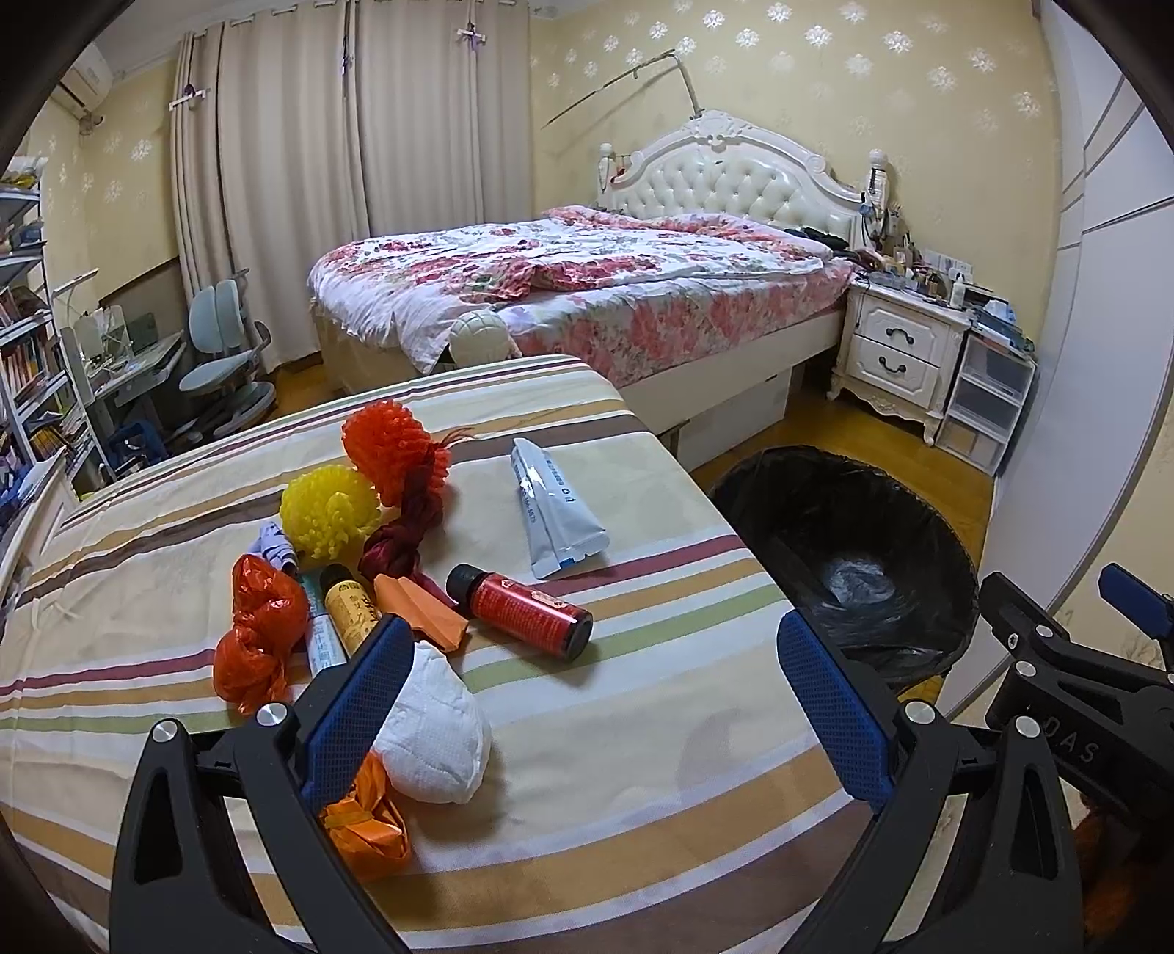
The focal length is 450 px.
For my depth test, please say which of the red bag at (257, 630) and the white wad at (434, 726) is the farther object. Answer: red bag
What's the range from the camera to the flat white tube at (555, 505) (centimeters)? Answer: 23.7
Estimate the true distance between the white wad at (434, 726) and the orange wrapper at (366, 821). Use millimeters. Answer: 46
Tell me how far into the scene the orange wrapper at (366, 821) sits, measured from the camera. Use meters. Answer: 0.108
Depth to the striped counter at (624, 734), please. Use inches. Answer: 6.3
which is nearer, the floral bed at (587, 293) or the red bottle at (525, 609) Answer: red bottle
